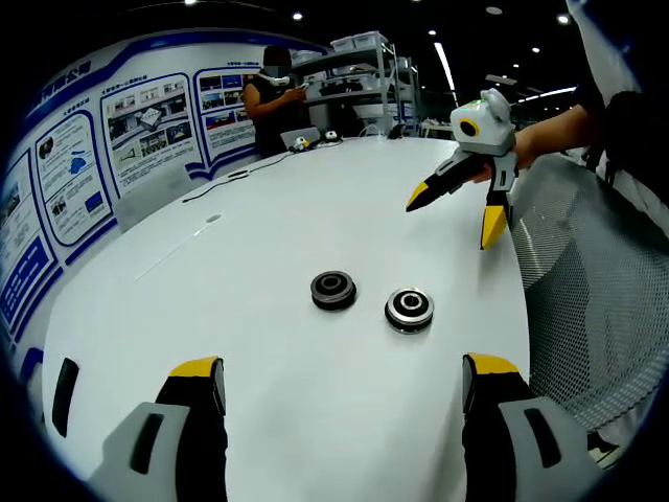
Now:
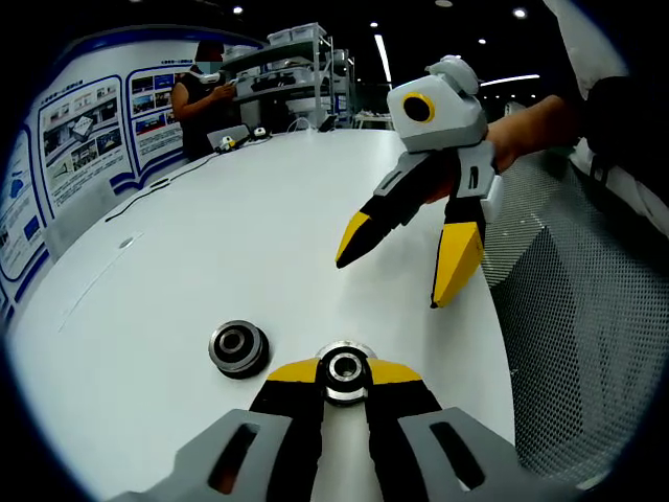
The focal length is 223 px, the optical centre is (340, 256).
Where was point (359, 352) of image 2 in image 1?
[420, 294]
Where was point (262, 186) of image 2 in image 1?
[343, 184]
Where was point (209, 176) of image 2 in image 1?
[289, 171]
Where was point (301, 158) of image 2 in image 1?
[374, 162]
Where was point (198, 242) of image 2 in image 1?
[290, 221]
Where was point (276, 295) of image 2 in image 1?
[361, 260]
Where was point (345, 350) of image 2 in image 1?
[411, 292]
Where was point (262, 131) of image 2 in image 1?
[334, 134]
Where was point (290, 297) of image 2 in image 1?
[372, 262]
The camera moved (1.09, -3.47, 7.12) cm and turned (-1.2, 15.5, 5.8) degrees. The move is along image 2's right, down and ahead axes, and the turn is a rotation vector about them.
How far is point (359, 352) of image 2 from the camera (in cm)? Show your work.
Match in image 1: (420, 294)
Lens distortion: too large to triangulate
Depth ≈ 12.7 cm
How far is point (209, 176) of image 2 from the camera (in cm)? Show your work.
Match in image 1: (289, 171)
Lens distortion: too large to triangulate
Depth ≈ 58.5 cm
